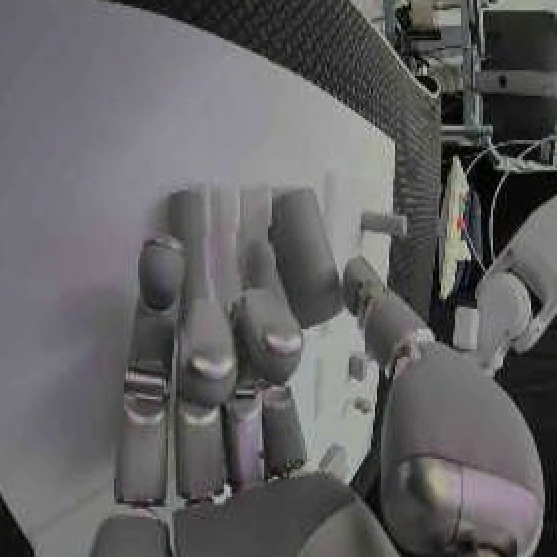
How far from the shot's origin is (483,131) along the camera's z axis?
792 millimetres

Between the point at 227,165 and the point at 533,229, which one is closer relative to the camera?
the point at 227,165

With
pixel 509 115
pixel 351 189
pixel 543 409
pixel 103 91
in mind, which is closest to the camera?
pixel 103 91

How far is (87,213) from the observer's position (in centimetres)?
9.5

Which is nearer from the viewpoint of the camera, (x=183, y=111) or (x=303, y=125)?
(x=183, y=111)

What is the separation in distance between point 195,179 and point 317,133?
0.355 feet

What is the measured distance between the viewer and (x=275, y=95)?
16.2 centimetres

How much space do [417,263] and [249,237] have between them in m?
0.396

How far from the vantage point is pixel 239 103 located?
143mm

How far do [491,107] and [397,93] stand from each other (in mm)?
956

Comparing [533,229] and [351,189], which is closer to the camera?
[351,189]

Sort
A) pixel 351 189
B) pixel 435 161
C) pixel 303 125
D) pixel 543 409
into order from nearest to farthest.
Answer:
1. pixel 303 125
2. pixel 351 189
3. pixel 435 161
4. pixel 543 409

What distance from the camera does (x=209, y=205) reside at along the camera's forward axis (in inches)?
4.82

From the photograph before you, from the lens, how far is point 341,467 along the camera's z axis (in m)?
0.274

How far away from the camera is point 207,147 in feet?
0.435

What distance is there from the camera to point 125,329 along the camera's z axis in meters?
0.111

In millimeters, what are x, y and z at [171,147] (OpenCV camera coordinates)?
(-51, -50, 119)

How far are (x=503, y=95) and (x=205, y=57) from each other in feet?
3.993

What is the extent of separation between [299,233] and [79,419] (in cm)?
13.0

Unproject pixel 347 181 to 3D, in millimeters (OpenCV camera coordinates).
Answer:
(61, -71, 232)

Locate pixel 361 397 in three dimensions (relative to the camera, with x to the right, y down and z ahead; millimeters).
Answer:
(106, 122, 319)

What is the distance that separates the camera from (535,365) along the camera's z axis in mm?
1090

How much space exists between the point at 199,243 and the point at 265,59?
106 millimetres
